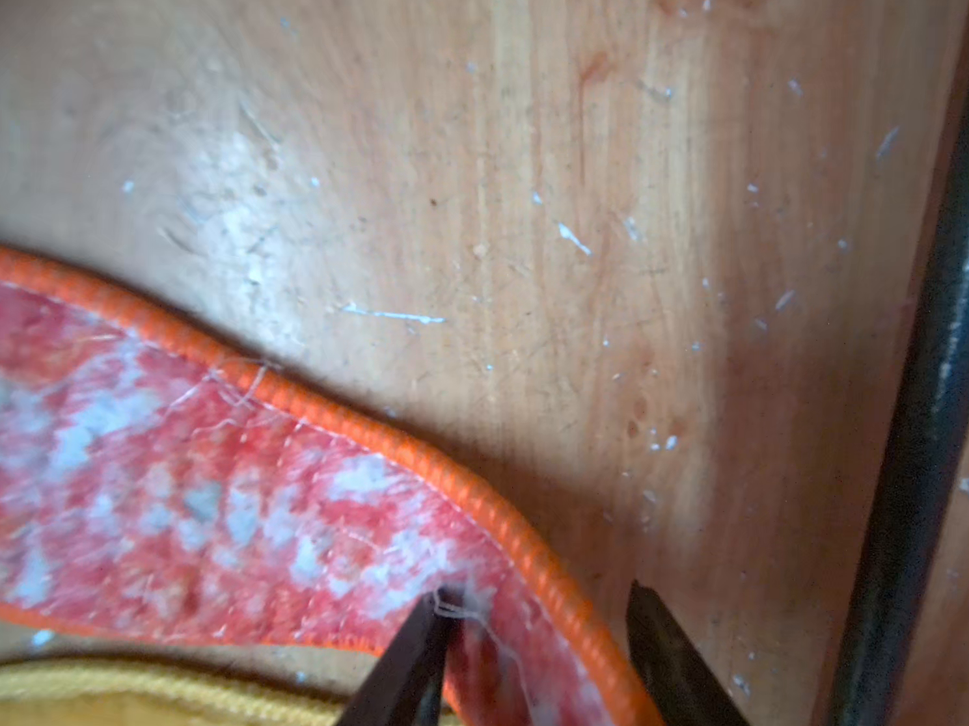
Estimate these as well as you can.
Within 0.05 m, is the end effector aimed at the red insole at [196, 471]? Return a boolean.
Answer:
False
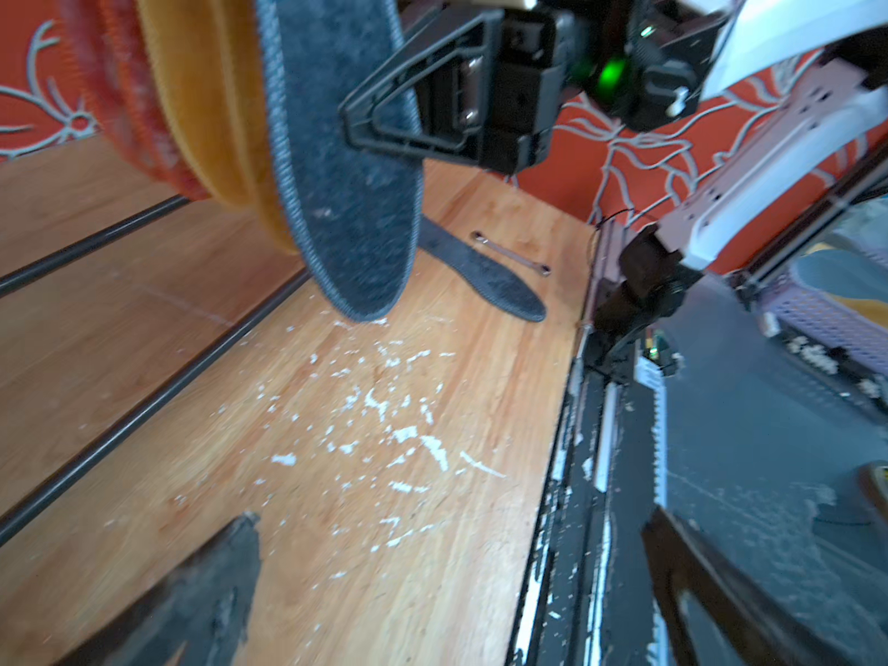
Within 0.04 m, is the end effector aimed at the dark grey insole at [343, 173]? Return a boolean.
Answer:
False
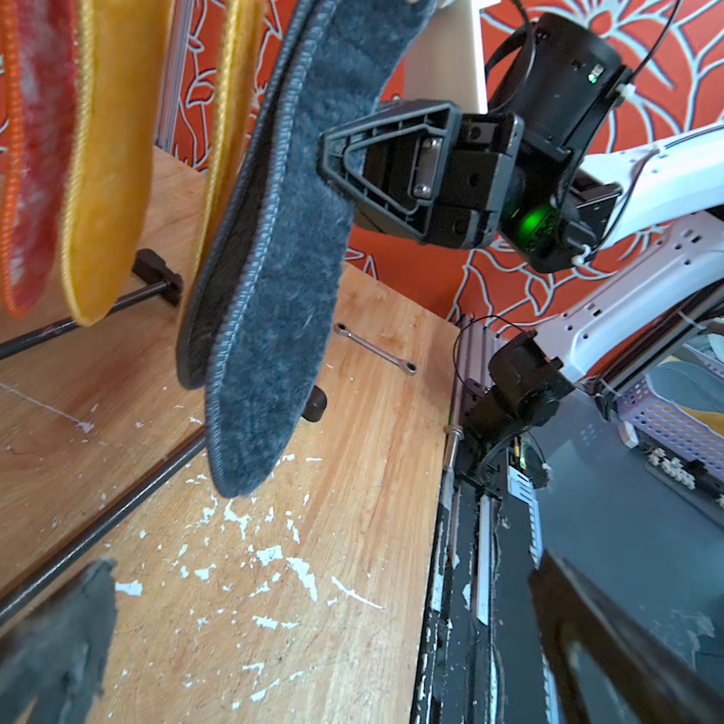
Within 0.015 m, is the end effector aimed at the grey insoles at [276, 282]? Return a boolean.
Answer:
False
